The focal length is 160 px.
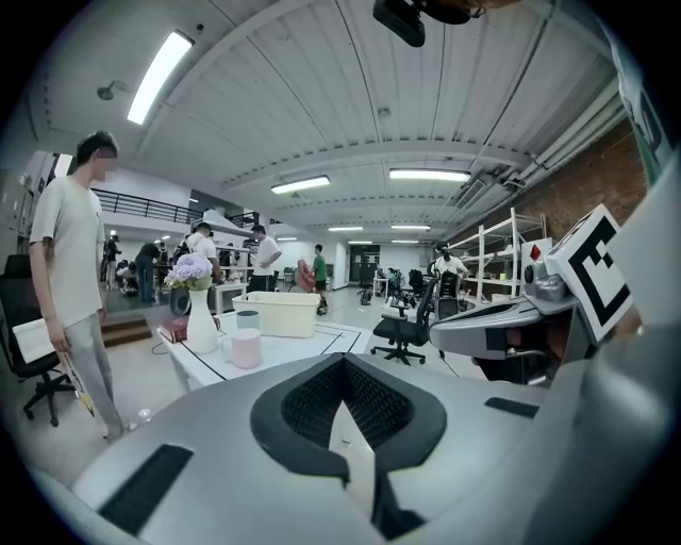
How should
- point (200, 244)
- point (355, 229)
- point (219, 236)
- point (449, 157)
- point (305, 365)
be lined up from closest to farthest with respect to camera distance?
point (305, 365)
point (200, 244)
point (449, 157)
point (219, 236)
point (355, 229)

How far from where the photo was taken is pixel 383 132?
1.625 m

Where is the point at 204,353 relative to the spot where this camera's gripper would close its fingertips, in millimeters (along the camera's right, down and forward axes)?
(-429, 189, 274)

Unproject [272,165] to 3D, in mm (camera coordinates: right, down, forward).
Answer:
(-1185, -1960, 2394)

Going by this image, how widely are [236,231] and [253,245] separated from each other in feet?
1.711

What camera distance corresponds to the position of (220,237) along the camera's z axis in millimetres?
3000

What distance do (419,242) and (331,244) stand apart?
308.4 cm

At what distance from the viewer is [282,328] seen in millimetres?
594

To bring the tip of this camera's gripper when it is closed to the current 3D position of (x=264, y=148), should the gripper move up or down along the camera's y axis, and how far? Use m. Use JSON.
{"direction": "up", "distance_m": 2.010}

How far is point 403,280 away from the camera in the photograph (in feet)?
18.379

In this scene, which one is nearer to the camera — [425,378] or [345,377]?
[425,378]

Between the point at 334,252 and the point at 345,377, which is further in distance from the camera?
the point at 334,252

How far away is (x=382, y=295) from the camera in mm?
5637

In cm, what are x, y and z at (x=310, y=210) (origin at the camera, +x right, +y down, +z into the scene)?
(-82.5, -182.6, 421.5)

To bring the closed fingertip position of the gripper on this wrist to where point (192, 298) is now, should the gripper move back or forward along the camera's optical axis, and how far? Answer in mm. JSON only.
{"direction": "forward", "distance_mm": 270}

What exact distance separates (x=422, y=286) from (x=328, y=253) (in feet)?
12.208

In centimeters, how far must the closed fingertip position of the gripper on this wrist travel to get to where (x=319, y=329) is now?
64.6

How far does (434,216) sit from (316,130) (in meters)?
4.207

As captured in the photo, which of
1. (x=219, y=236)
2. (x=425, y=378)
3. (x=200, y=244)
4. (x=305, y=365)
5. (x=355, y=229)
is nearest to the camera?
(x=425, y=378)

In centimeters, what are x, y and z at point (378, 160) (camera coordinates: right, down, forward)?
(61.4, -187.0, 222.4)

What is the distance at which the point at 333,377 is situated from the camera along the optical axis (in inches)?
3.49

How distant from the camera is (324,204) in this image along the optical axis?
13.367ft

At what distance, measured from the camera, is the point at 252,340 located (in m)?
0.384

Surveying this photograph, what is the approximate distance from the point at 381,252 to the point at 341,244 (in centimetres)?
146.2

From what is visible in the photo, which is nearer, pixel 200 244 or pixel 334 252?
pixel 200 244

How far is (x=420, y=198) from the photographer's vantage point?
3.434 m

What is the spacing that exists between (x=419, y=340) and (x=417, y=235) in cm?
455.4
